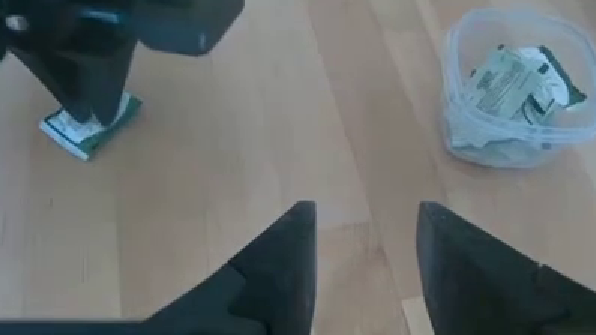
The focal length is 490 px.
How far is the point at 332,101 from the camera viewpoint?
31.3cm

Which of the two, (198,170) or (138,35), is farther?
(198,170)

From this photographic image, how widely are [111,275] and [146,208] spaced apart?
0.040 m

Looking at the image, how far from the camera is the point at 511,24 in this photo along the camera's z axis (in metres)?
0.350

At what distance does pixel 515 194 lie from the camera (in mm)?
285

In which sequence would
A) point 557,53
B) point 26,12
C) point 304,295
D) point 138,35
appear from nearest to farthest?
point 304,295 → point 26,12 → point 138,35 → point 557,53

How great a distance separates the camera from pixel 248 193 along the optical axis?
0.281m

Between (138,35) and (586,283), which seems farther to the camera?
(586,283)

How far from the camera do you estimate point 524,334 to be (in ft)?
0.199

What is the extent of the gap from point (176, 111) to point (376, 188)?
0.132 meters

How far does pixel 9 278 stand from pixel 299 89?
0.635 ft

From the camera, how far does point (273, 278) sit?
0.226ft

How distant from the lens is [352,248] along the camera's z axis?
0.267 meters

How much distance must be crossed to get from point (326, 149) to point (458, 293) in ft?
0.712

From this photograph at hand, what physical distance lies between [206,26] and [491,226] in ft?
0.621

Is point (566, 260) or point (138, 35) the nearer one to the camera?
point (138, 35)

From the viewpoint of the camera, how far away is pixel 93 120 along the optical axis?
11.55 inches

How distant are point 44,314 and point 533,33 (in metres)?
0.358

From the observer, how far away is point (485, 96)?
260mm

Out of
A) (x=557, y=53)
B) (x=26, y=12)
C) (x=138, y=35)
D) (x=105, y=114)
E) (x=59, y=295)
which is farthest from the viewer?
(x=557, y=53)

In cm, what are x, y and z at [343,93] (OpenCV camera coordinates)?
(2.9, -4.8, 31.5)

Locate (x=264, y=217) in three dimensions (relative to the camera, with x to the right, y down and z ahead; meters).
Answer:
(-0.018, 0.028, 0.274)

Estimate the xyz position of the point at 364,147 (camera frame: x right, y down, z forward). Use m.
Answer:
(0.041, -0.012, 0.297)
